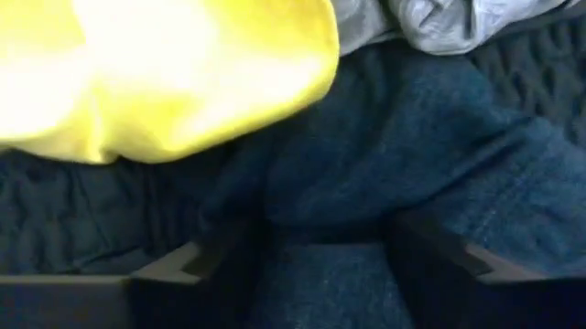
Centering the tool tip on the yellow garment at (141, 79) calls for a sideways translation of 1.9 inches left.
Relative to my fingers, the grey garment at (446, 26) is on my right.
